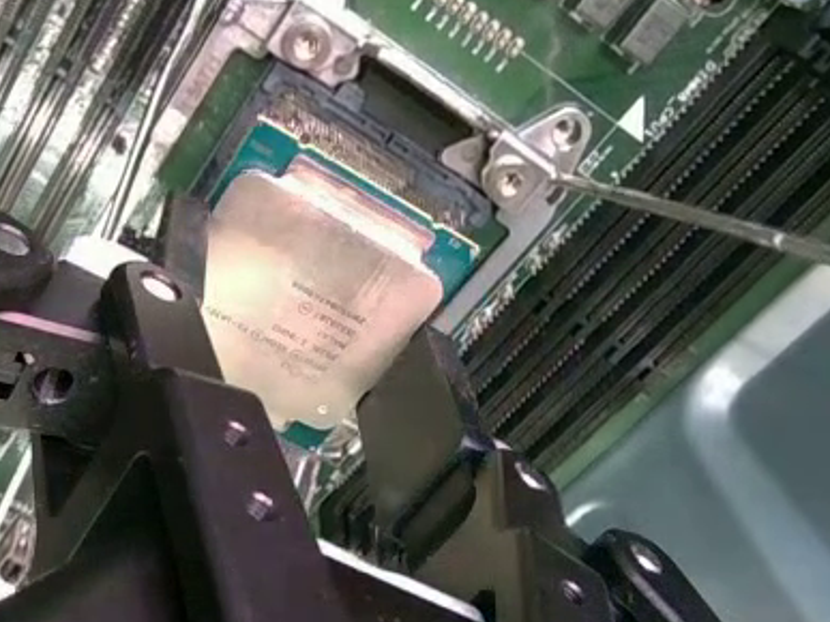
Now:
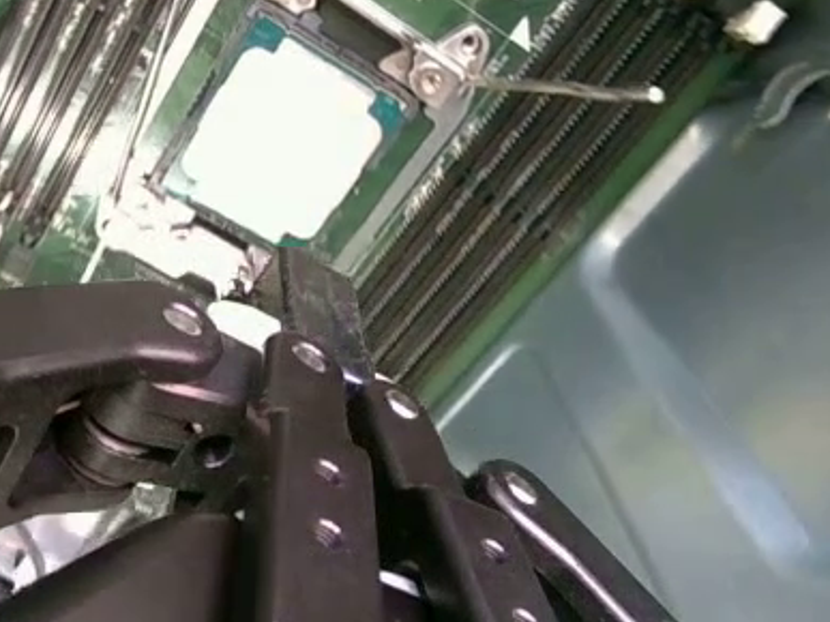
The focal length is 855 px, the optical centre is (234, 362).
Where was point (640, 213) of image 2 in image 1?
[773, 349]
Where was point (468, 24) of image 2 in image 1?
[564, 105]
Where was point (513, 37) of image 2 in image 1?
[623, 123]
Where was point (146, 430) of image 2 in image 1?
moved
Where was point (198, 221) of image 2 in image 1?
hidden
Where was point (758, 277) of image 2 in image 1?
out of view
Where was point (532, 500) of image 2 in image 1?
on the gripper
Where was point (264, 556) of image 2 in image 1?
on the gripper
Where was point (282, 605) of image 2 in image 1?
on the gripper
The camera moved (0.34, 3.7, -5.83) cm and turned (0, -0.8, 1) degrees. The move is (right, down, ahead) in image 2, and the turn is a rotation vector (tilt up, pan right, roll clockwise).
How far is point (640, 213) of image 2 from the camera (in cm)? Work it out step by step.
Same point in image 1: (773, 349)
Lens distortion: small
Without the rotation = (773, 349) rotated by (0, 0.8, -1) degrees = (790, 339)
Parallax in x = 790 - 640 = 150 px
Pixels from centre = 790 - 234 = 556 px
Depth = (focal length * move right - pixels from centre * move ahead) / parallax = (855 * 0.34 - 556 * (-5.83)) / 150 = (290.7 - (-3241.48)) / 150 = 3532.18 / 150 = 23.5 cm
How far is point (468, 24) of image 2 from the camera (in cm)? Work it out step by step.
Same point in image 1: (564, 105)
Lens distortion: small
Without the rotation = (564, 105) rotated by (0, 0.8, -1) degrees = (573, 98)
Parallax in x = 573 - 468 = 105 px
Pixels from centre = 573 - 234 = 339 px
Depth = (focal length * move right - pixels from centre * move ahead) / parallax = (855 * 0.34 - 339 * (-5.83)) / 105 = (290.7 - (-1976.37)) / 105 = 2267.07 / 105 = 21.6 cm
